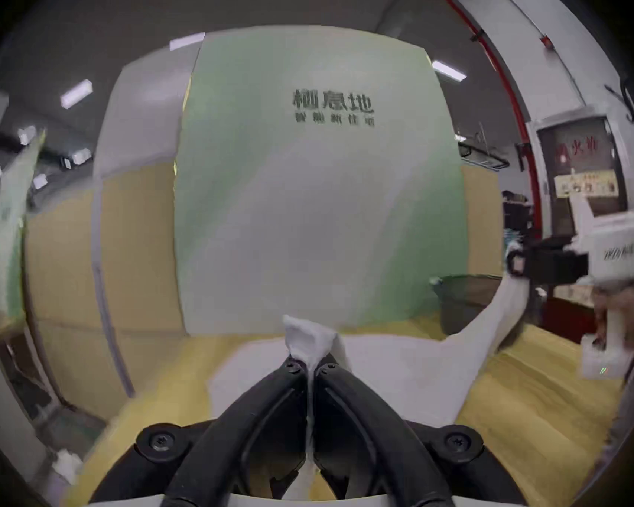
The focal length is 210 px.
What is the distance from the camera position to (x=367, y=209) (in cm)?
69.5

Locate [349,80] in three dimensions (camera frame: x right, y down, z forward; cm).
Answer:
(13.4, -67.9, 65.0)

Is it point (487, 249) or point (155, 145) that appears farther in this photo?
point (487, 249)

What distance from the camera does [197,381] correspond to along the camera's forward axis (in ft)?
1.152

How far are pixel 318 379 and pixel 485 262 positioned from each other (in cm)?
113.0

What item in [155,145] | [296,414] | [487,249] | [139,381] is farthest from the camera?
[487,249]

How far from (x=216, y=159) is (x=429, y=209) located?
2.553ft

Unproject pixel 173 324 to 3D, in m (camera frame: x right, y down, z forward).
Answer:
(-0.509, 0.248, 0.610)

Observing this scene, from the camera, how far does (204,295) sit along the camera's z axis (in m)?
0.623

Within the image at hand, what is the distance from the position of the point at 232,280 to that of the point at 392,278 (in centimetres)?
54.8

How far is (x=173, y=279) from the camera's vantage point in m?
0.602

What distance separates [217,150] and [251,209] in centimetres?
23.9

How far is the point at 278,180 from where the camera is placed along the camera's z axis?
2.092ft

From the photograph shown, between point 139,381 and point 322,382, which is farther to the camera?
point 139,381

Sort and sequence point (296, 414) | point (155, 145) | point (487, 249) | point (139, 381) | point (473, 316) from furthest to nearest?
point (487, 249), point (155, 145), point (473, 316), point (139, 381), point (296, 414)

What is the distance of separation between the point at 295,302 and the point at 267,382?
2.015ft

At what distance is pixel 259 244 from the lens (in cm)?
64.3

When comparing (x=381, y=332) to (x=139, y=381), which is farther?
(x=381, y=332)

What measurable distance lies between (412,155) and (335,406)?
85.3 centimetres

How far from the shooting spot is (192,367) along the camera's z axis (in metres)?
0.398

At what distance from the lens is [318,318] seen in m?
0.698

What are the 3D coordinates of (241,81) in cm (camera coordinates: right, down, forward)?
(-27.2, -64.4, 58.5)

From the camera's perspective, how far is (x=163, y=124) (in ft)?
1.812
